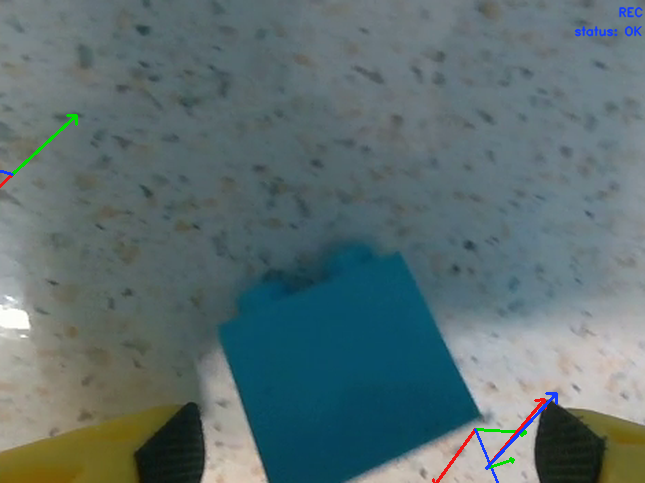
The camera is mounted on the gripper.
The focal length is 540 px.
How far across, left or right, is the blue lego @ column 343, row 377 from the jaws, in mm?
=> Roughly 4 millimetres left.
